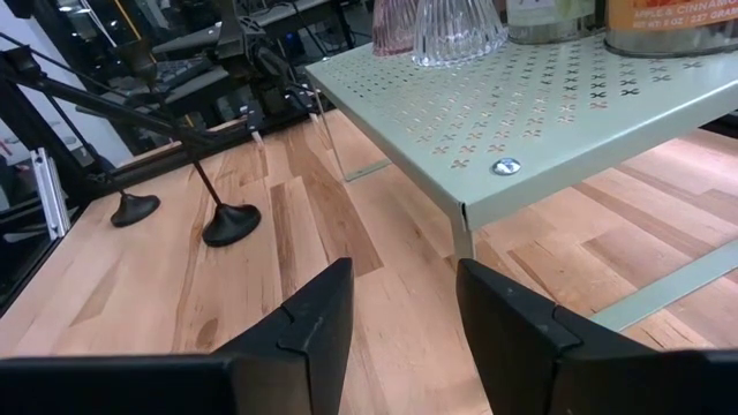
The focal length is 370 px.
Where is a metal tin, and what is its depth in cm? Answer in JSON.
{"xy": [544, 21], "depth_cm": 22.6}
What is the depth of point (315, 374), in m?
0.062
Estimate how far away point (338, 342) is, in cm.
8.1
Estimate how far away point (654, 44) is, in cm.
17.1
